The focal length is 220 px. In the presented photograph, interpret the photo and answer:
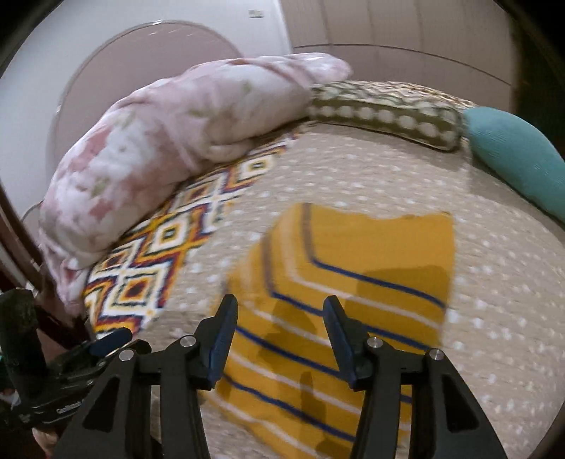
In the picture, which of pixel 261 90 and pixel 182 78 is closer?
pixel 182 78

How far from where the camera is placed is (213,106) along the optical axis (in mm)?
361

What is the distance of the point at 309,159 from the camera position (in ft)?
1.355

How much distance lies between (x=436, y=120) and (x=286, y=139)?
36.5 cm

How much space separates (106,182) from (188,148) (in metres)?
0.183

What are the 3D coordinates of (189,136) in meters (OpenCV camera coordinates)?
(-0.173, -0.207, 0.361)

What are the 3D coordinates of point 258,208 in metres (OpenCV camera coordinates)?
(-0.032, -0.056, 0.342)

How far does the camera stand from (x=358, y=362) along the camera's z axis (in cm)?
6.7

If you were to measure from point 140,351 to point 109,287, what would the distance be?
0.259 metres

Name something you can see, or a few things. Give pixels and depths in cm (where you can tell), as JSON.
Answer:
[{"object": "dotted beige bedspread", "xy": [494, 282]}, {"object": "yellow striped garment", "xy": [368, 306], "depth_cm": 16.5}]

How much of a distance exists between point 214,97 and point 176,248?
0.308 meters

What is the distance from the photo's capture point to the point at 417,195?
299 millimetres

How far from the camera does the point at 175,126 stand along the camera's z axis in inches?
13.40

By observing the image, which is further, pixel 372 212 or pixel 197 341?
pixel 372 212

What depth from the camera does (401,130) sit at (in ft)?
1.244

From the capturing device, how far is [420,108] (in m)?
0.324

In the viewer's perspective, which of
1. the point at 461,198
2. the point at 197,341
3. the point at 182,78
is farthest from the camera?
the point at 182,78

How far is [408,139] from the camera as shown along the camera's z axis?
40.5cm
